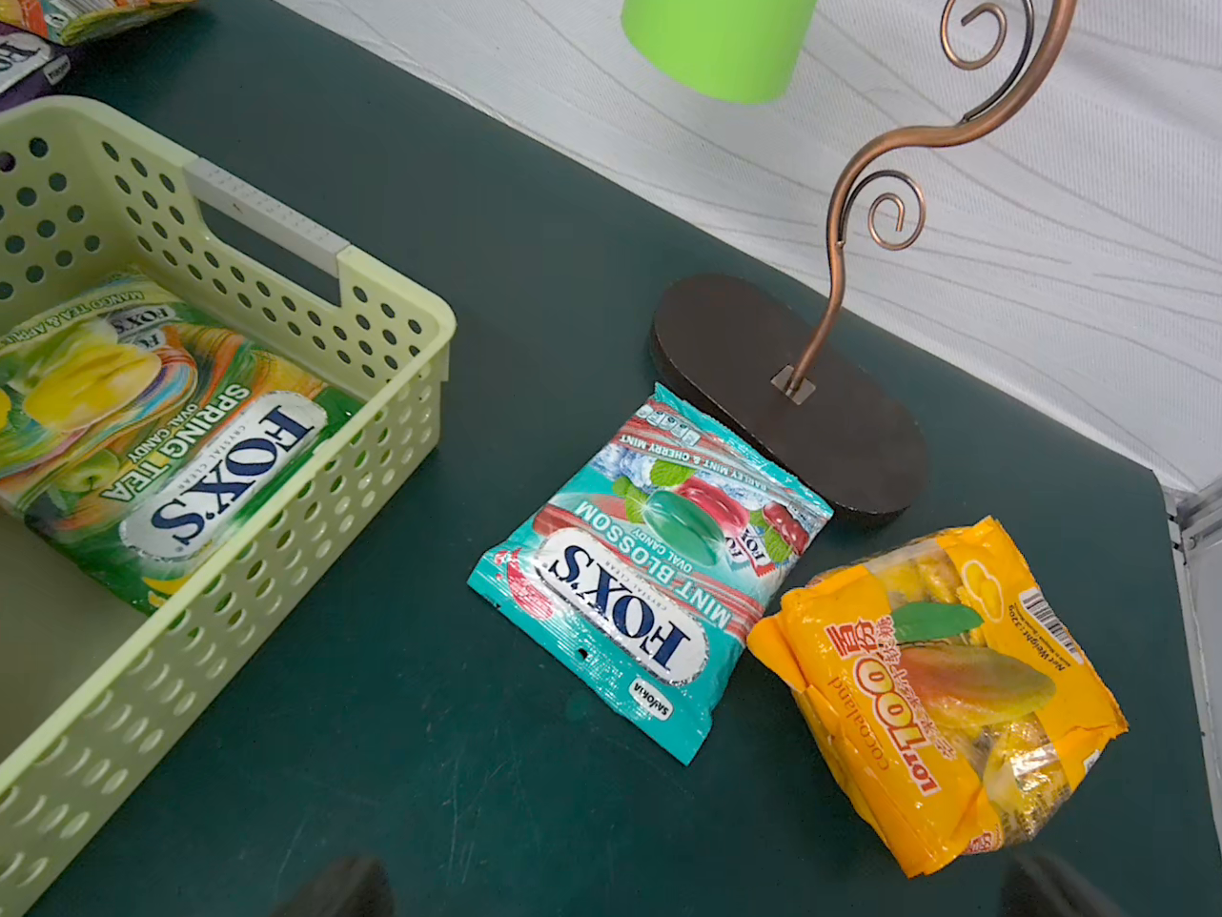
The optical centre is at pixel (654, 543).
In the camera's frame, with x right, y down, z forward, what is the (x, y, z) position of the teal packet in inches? (-0.9, 0.9, 13.5)
